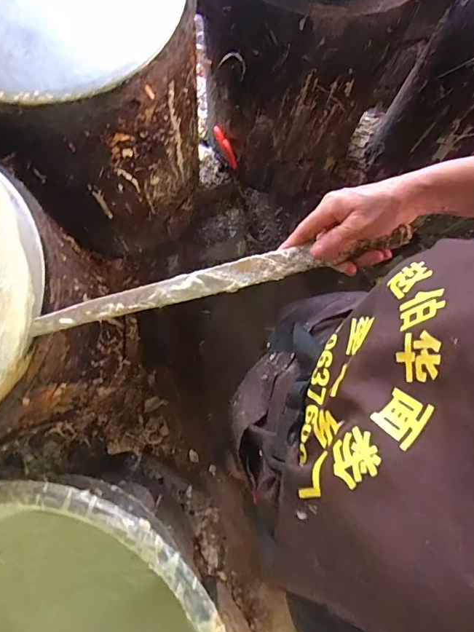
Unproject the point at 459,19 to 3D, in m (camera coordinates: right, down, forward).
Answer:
(0.369, -0.496, 0.679)

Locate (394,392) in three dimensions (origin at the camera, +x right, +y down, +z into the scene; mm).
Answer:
(101, 46, 287)

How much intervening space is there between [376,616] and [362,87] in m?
0.832

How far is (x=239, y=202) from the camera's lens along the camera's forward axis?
4.007 ft

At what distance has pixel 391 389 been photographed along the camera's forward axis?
289mm

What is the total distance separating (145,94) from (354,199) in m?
0.327

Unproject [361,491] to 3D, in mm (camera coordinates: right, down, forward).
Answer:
(73, 100, 269)

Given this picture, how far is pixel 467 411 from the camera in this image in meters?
0.242

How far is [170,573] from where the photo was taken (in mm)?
557

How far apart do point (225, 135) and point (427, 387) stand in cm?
86.0

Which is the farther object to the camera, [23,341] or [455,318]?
[23,341]

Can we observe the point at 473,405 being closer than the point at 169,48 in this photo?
Yes

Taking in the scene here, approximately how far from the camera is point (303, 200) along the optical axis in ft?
4.130

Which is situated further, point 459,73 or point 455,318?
point 459,73

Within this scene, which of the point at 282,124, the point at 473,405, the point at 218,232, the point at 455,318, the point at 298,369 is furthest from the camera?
the point at 218,232

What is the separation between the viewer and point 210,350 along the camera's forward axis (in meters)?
1.378

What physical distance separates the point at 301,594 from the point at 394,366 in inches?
5.94

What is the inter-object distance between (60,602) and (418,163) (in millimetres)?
1023

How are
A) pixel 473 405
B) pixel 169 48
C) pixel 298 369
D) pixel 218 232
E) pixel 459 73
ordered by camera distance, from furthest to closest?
pixel 218 232 → pixel 459 73 → pixel 169 48 → pixel 298 369 → pixel 473 405

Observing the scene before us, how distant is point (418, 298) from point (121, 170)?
54.4 cm

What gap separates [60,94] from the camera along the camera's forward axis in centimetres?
50.5

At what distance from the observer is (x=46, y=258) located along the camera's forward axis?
1.613 ft

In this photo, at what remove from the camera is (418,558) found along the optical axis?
0.755 feet
